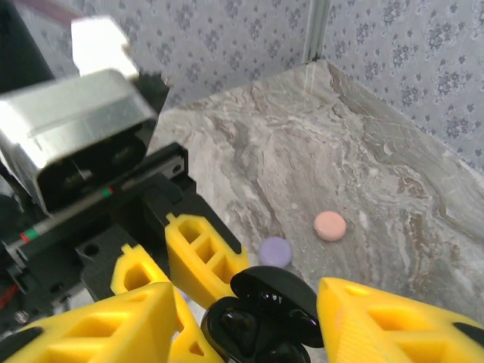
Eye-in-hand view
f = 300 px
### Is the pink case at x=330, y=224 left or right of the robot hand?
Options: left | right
right

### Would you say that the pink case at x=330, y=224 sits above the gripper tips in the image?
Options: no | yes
yes

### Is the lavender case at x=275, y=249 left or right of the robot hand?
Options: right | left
right

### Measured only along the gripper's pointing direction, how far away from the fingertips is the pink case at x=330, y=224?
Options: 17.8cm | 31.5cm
31.5cm

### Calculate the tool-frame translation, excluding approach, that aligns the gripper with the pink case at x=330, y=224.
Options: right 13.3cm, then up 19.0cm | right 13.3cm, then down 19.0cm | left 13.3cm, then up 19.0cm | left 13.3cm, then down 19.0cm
right 13.3cm, then down 19.0cm

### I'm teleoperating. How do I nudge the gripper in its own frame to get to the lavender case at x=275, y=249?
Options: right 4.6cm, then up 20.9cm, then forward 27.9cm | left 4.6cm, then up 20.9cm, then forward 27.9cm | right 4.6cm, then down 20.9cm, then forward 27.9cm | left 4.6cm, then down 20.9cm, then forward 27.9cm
right 4.6cm, then down 20.9cm, then forward 27.9cm

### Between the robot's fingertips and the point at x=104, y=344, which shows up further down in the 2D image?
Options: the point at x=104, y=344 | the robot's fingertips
the point at x=104, y=344

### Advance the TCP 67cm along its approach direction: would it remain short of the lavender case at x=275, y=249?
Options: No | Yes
No

